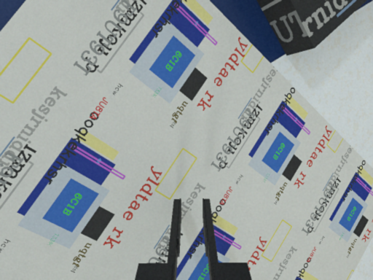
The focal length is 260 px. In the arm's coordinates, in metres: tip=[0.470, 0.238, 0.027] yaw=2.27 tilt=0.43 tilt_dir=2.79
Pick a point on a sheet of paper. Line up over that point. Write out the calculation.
Sheet of paper: at (159, 137)
Going straight down, the gripper lands at: (185, 200)
Gap right in the picture ≈ -0.016 m
Gap up in the picture ≈ 0.040 m
Picture right, in the arm's axes = (cos(yaw), sin(yaw)) = (cos(2.27), sin(2.27)) = (-0.644, 0.765)
Picture up, in the arm's axes = (-sin(yaw), cos(yaw)) = (-0.765, -0.644)
Move = gap right × picture right + gap up × picture up = -0.016 × (-0.644, 0.765) + 0.040 × (-0.765, -0.644) = (-0.020, -0.038) m
Target = tip + move = (0.470, 0.238) + (-0.020, -0.038) = (0.450, 0.200) m
Distance to move = √((-0.020)² + (-0.038)²) = 0.043 m
Lined up to begin with (within 0.02 m)? 0.043 ≥ 0.02, so no
